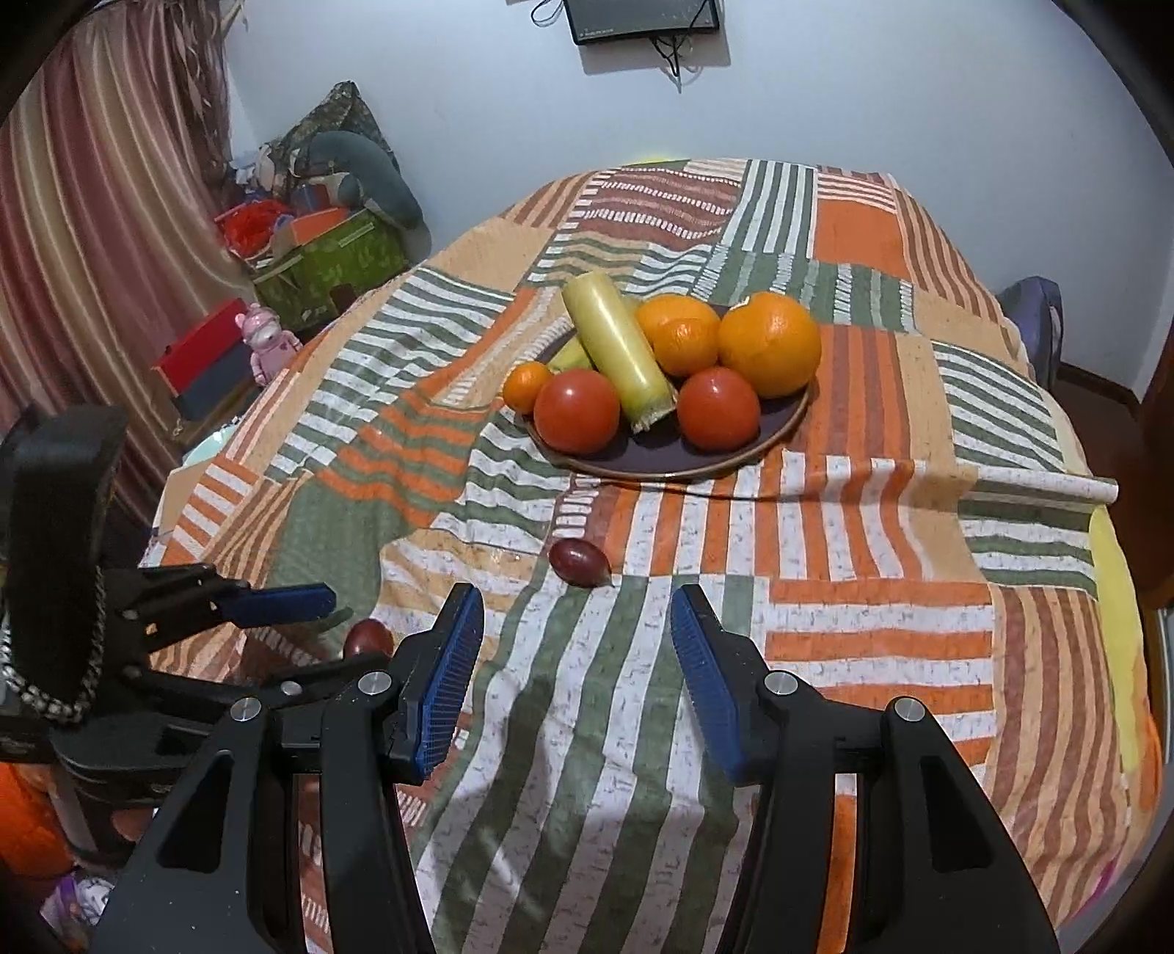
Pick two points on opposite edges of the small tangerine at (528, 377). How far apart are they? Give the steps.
Actual size: about 3.4 cm
Edges: (511, 408), (538, 361)
Size in pixels = sqrt((538 - 511)^2 + (408 - 361)^2) = 54 px
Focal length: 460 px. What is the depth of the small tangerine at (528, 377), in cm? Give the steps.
Depth = focal length * actual size / size in pixels = 460 * 3.4 / 54 = 29.0 cm
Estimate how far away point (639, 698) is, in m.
0.150
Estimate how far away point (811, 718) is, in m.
0.064
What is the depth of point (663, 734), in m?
0.142
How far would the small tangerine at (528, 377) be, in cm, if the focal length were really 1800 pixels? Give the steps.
Depth = focal length * actual size / size in pixels = 1800 * 3.4 / 54 = 113.3 cm
